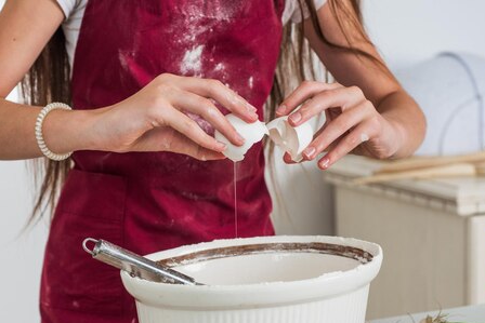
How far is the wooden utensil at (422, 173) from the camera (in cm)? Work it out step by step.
Endpoints: (354, 179), (476, 170)
Real span ≈ 23.0 cm
Span in pixels = √((476 - 354)² + (179 - 170)²) = 122 px
Focal length ≈ 1410 px
Distance = focal length × real span / span in pixels = 1410 × 23.0 / 122 = 265.8 cm
